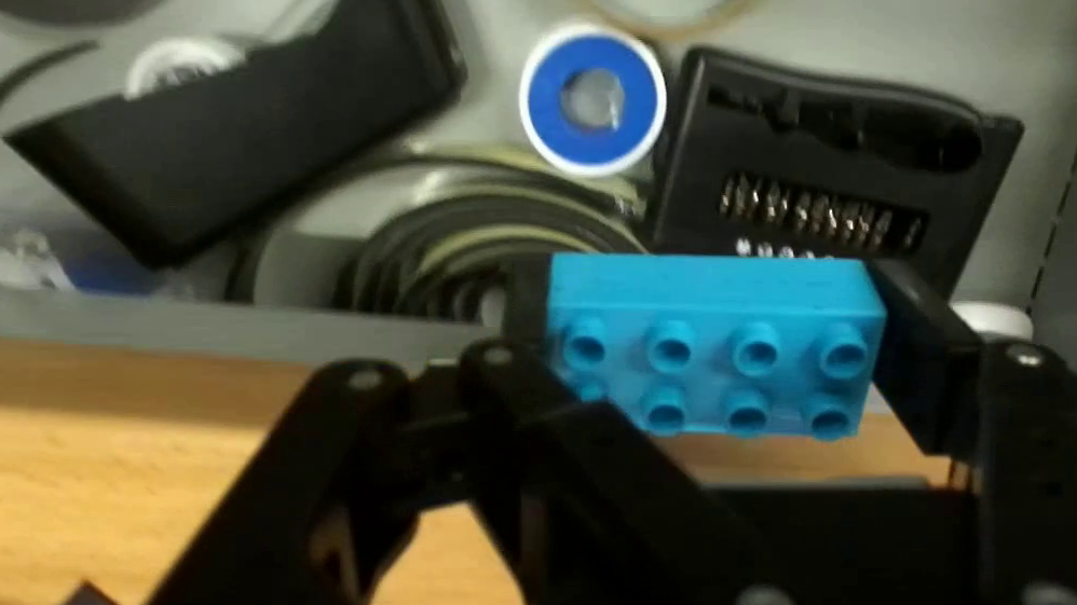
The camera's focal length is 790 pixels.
Prompt: The blue spool width? Report lengths in cm.
Response: Approx. 6.2 cm.

Prompt: Of the dispenser and the block, which one is farther from the camera?
Response: The dispenser.

Prompt: Compute the depth of the blue spool in camera coordinates. Report lengths in cm.
Response: Approx. 33.6 cm.

